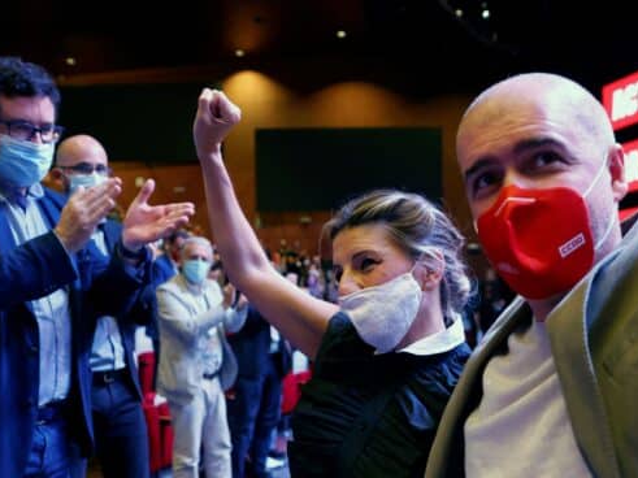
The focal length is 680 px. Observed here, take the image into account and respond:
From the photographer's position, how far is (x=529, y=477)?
0.80 metres

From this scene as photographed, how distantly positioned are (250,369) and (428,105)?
8.34 m

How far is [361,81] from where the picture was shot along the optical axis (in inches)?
467

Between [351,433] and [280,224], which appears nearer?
[351,433]

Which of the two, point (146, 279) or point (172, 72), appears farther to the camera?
point (172, 72)

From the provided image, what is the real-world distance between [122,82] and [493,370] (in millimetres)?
11873

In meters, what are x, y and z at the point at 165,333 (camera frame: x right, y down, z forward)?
(-0.87, 0.54, 3.89)

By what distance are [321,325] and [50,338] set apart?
0.64 metres

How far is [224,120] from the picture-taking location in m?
1.42

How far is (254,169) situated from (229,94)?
1.39 m

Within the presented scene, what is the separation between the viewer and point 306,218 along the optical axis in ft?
38.2

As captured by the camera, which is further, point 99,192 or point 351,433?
point 99,192

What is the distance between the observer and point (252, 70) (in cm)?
1182

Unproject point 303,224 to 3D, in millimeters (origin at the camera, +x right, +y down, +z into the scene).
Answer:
(-267, -255, 11678)

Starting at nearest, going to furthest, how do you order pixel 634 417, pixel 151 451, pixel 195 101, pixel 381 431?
pixel 634 417, pixel 381 431, pixel 151 451, pixel 195 101

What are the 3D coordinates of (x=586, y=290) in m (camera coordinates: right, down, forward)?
(0.29, 0.05, 0.74)

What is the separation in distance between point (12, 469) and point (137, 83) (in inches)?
416

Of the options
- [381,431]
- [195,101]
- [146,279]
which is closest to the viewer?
[381,431]

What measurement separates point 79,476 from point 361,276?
3.12 feet

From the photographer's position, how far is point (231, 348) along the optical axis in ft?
14.9

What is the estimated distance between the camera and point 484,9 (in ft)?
24.8

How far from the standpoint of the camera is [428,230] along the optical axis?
4.67 ft

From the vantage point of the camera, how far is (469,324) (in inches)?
262
